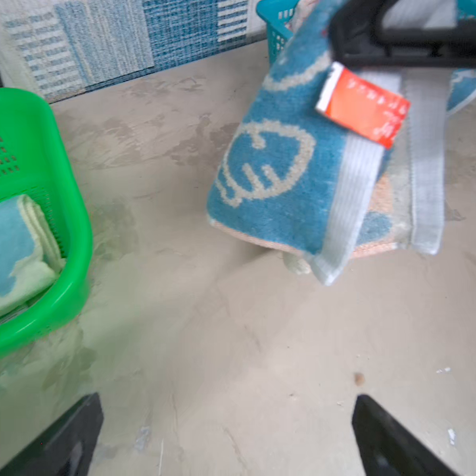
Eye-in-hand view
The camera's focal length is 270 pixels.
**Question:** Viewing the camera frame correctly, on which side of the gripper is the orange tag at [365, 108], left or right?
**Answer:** right

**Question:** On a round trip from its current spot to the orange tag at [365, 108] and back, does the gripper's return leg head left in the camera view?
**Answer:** yes

